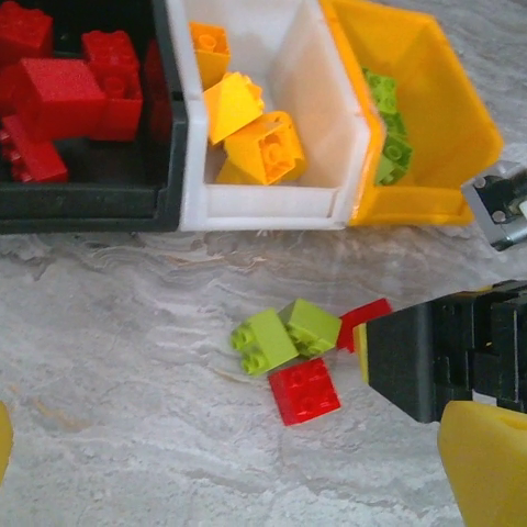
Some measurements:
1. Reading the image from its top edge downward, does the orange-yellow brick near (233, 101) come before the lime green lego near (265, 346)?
yes
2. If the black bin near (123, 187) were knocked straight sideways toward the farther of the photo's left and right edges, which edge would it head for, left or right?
right
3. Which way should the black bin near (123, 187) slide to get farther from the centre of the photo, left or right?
left
